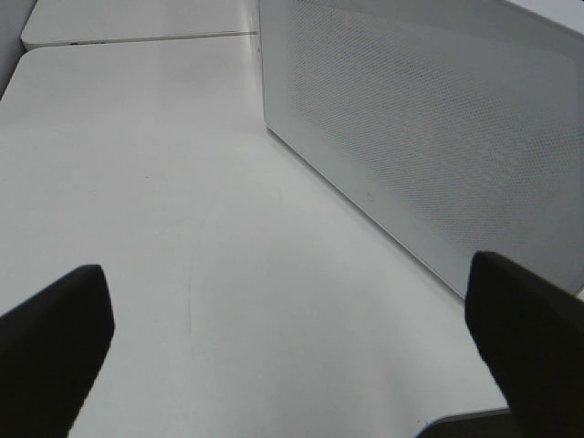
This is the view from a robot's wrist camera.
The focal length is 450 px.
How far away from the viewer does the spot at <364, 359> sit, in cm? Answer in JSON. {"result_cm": 36.7}
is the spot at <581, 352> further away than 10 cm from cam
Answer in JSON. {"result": false}
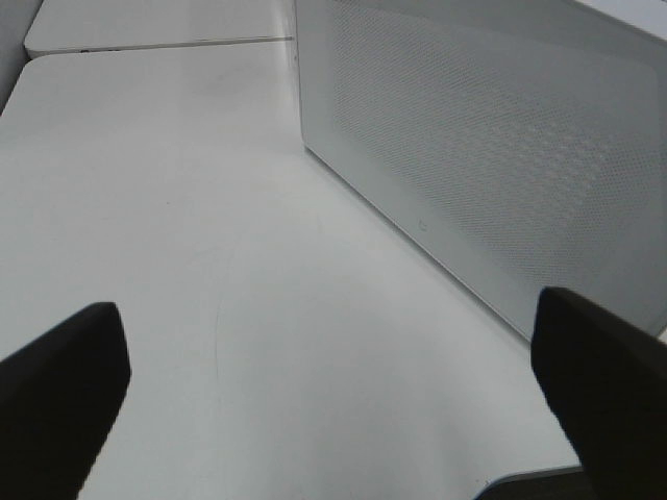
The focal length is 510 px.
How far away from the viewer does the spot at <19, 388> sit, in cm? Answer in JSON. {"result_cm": 8.4}
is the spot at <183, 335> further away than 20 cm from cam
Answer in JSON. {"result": true}
